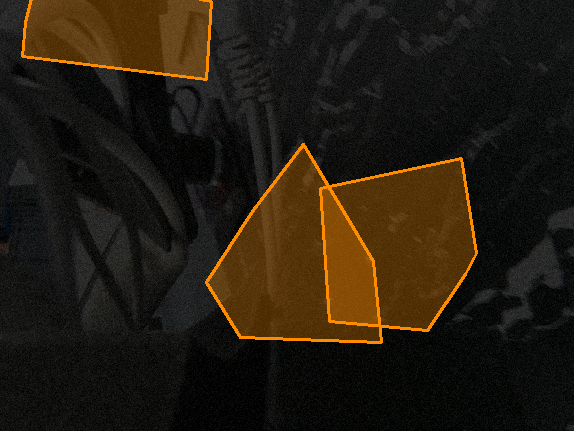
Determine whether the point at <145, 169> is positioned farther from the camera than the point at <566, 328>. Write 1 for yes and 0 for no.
1
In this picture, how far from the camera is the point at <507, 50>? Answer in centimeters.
17.6 centimetres.
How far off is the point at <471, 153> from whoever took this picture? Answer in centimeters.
19.0 centimetres.
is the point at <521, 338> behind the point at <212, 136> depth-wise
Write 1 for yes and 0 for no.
0
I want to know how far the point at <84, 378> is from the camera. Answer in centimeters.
3.1 centimetres.
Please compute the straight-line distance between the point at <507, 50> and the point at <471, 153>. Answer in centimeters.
4.9 centimetres.
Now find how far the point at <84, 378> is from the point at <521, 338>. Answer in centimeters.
18.4 centimetres.
